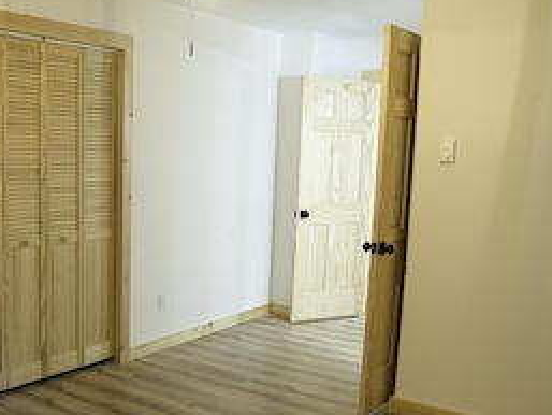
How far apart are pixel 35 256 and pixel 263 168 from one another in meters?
2.50

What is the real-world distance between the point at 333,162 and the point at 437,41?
237 cm

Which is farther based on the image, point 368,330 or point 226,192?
point 226,192

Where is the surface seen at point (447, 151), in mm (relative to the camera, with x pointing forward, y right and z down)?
(3879, 846, -272)

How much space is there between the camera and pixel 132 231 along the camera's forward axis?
454 cm

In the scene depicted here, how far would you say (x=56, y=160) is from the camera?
13.2 ft

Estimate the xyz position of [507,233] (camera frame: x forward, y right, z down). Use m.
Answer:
(3.76, 1.11, 0.14)

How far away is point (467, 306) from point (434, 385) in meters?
0.48

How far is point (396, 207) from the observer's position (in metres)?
4.00

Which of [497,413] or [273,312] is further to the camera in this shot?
[273,312]

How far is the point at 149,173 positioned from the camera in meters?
4.66

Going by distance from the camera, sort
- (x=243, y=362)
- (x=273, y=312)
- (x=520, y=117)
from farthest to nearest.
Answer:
(x=273, y=312) → (x=243, y=362) → (x=520, y=117)

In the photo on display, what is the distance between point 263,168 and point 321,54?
43.0 inches

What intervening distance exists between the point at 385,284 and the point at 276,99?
2.58 m

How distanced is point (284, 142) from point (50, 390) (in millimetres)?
3062

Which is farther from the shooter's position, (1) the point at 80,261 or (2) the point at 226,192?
(2) the point at 226,192

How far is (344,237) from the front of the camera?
6.31 meters

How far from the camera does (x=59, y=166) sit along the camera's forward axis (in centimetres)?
404

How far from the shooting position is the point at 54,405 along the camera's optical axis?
3.70 meters

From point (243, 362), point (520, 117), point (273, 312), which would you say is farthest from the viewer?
point (273, 312)

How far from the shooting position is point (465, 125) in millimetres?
3844

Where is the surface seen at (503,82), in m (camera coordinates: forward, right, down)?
(3.75, 1.06, -0.59)

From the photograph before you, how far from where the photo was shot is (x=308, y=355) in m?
5.02
